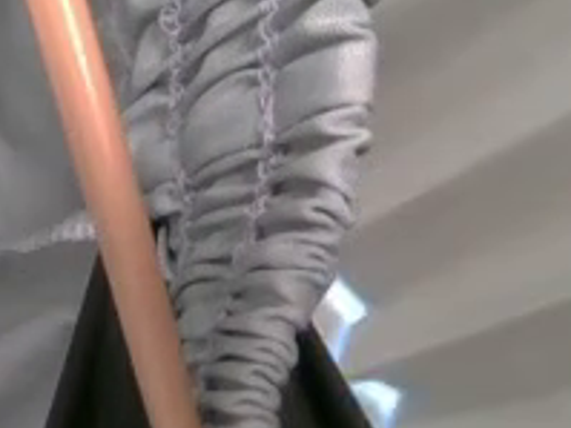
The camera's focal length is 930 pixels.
Guess how far the spot at (394, 351) is from the lens. [centimetres] Round it. Spell it out. one hundred thirty-nine centimetres
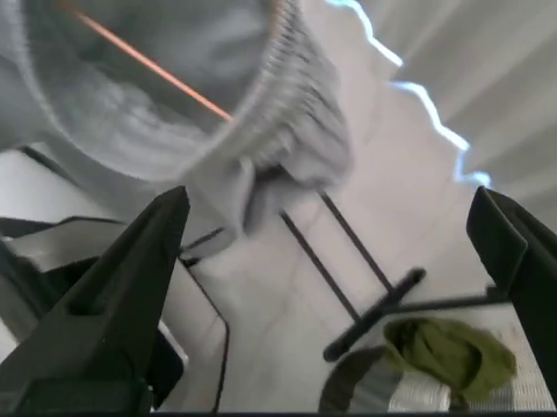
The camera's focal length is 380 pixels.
Guess how far the spot at (393, 21) is from the lens. [centimetres] Round it. Spell it out. one hundred twenty-eight centimetres
